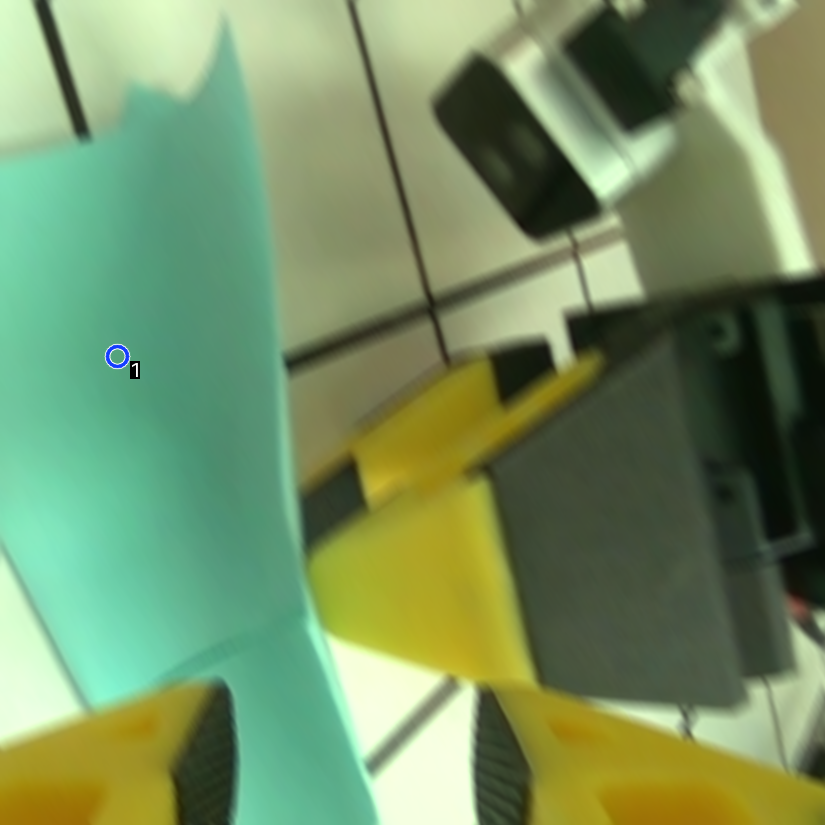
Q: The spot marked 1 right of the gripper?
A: no
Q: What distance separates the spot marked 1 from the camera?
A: I'd say 16.9cm.
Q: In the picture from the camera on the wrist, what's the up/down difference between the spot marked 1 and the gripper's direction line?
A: Target offset 0.6cm up.
